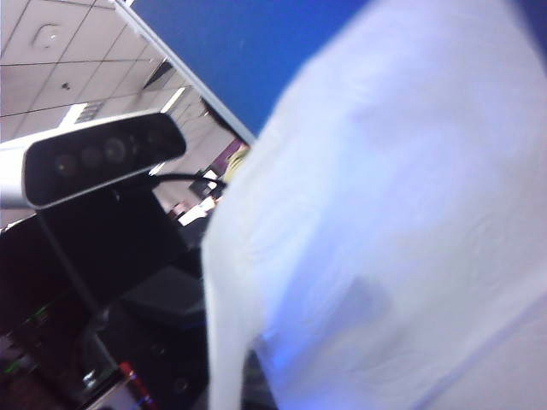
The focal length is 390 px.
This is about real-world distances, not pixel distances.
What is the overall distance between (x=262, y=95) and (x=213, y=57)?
64 mm

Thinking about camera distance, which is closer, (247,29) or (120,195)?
(120,195)

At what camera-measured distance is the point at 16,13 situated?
7.970 ft

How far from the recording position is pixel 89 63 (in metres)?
3.520

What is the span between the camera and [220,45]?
0.398m

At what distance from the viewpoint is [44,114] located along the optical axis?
3596mm

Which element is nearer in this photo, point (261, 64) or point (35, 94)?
point (261, 64)

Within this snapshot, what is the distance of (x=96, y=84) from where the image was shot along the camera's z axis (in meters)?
3.893

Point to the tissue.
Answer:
(385, 214)

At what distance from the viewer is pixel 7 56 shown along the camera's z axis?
2680mm

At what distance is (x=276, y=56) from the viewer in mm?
390

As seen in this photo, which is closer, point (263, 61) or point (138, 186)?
point (138, 186)

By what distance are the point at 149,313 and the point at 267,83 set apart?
1.033 ft

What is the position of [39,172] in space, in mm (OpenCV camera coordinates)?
(-82, -11, 134)

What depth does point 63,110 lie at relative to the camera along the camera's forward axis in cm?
381.6

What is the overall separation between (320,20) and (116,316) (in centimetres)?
33.0

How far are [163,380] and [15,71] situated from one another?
3.473 metres

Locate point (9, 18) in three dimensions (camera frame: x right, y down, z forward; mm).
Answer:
(-1682, -1162, 2417)
